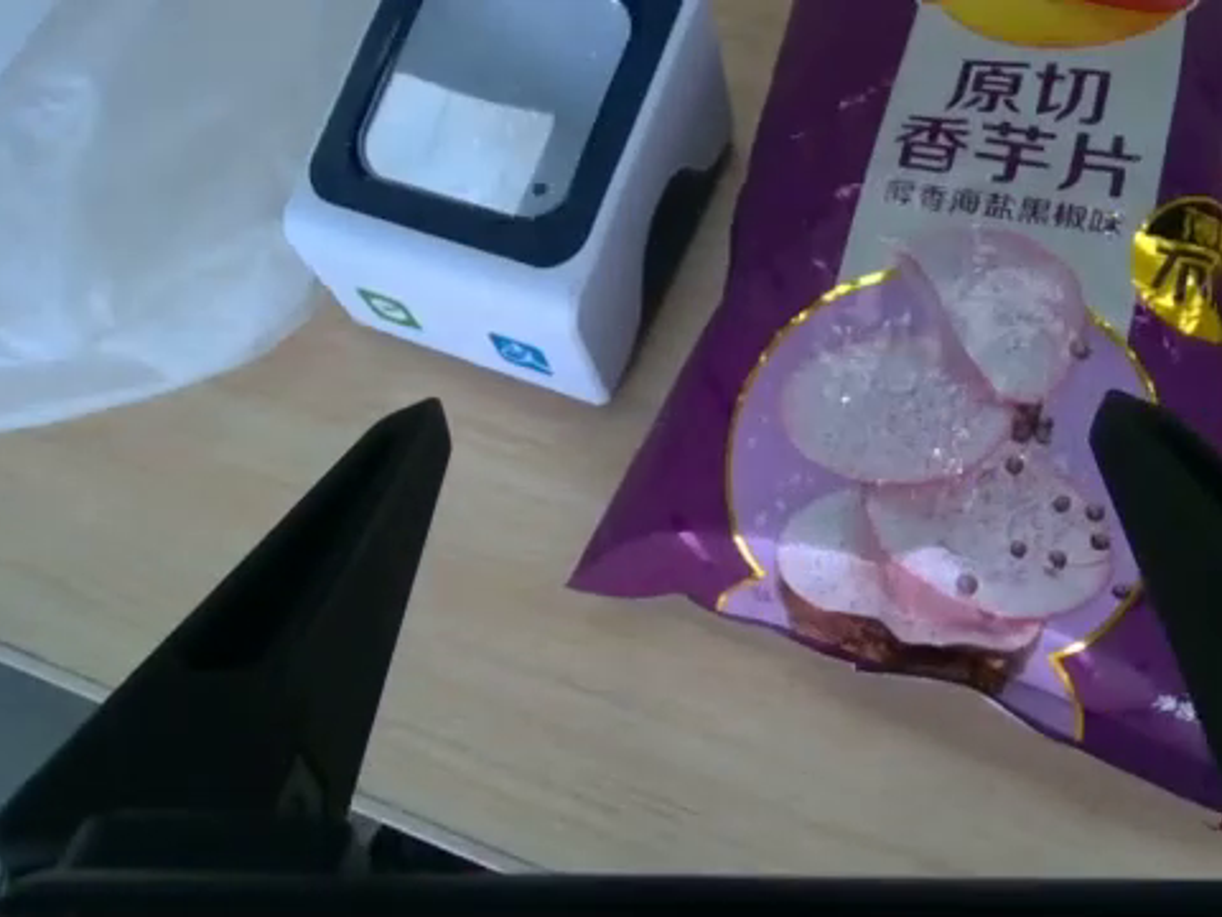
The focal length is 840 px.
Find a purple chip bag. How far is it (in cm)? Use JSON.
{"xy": [1009, 215], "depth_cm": 19.6}
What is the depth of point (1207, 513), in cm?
9.5
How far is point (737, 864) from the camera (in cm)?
22.5
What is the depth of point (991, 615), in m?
0.182
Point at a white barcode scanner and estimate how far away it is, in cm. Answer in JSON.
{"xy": [500, 202], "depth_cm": 22.3}
